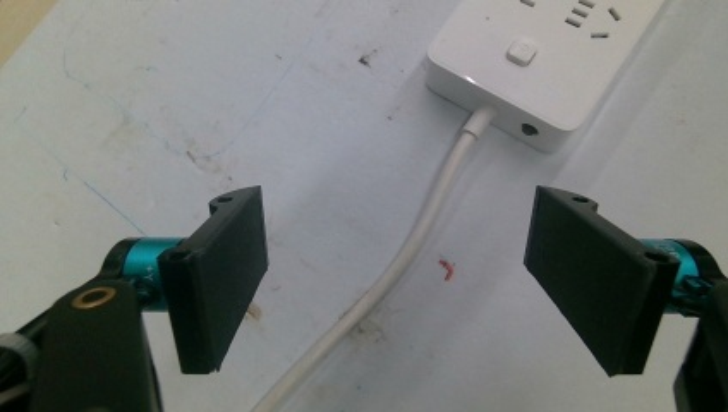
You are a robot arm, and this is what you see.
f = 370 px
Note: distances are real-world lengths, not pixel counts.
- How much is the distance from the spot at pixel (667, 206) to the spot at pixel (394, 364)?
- 15.9 centimetres.
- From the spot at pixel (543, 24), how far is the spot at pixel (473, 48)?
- 3.7 centimetres.
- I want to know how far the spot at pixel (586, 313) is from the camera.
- 8.6 centimetres.
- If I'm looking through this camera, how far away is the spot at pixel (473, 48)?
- 19.1 centimetres.
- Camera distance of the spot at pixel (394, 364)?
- 19.0 centimetres.
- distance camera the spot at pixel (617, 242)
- 7.6 centimetres.
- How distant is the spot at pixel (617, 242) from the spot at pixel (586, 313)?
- 2.0 centimetres.
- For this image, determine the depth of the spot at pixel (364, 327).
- 19.7 centimetres.
